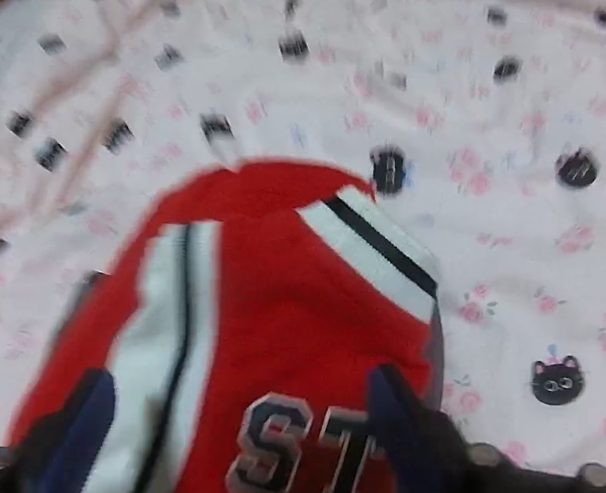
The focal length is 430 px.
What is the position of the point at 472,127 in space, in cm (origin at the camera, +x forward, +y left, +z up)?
(27.6, -12.0, 8.2)

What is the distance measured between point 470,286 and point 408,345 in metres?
0.09

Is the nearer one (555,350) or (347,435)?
(347,435)

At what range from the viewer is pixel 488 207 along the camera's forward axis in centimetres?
23.6

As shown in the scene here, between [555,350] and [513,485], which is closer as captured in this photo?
[513,485]

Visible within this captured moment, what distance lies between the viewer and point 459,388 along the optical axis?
0.19m

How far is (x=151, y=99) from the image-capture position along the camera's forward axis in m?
0.36

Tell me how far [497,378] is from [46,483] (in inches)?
7.41

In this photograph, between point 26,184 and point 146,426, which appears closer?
point 146,426

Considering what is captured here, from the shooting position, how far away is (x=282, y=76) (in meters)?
0.34

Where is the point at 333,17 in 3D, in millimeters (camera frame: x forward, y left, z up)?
(394, -37, 232)

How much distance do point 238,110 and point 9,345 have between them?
0.25m

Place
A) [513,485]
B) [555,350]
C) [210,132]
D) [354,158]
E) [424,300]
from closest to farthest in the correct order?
[513,485] < [424,300] < [555,350] < [354,158] < [210,132]

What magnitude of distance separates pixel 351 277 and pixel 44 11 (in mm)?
574

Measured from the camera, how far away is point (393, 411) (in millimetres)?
95

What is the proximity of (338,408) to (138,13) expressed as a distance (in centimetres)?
55.6

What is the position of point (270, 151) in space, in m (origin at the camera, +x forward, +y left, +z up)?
(0.290, 0.021, 0.065)

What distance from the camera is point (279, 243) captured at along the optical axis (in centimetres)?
14.2

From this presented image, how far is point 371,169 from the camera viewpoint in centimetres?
26.5

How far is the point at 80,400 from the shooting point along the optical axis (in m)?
0.09

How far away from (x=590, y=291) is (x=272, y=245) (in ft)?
0.58

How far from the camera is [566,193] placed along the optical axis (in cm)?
23.0

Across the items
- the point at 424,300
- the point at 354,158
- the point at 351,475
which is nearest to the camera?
the point at 351,475
